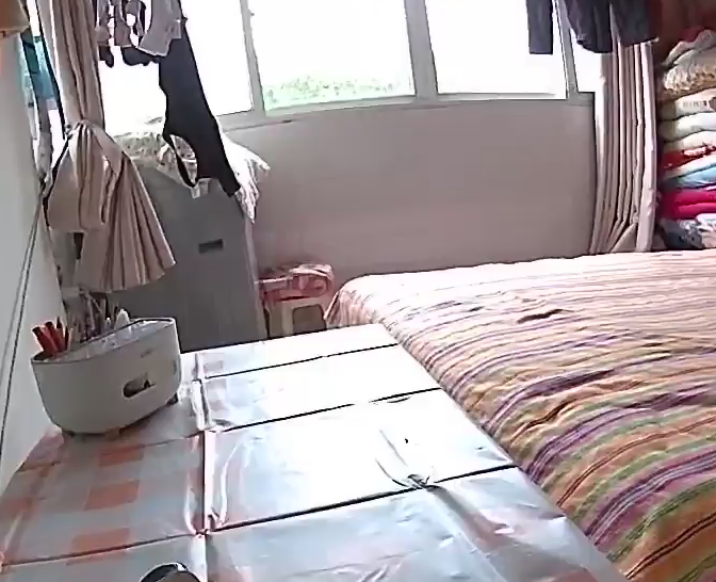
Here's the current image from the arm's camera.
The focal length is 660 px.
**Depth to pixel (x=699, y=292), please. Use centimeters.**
Approximately 129.2 centimeters.

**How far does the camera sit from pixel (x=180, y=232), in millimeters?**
Approximately 2233 millimeters.

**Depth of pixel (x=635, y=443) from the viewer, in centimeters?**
Approximately 59.2 centimeters.

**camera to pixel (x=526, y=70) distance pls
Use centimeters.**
Approximately 307.2 centimeters.

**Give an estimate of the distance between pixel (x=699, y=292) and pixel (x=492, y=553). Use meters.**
Approximately 1.076 meters.

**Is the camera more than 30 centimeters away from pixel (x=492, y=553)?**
Yes.

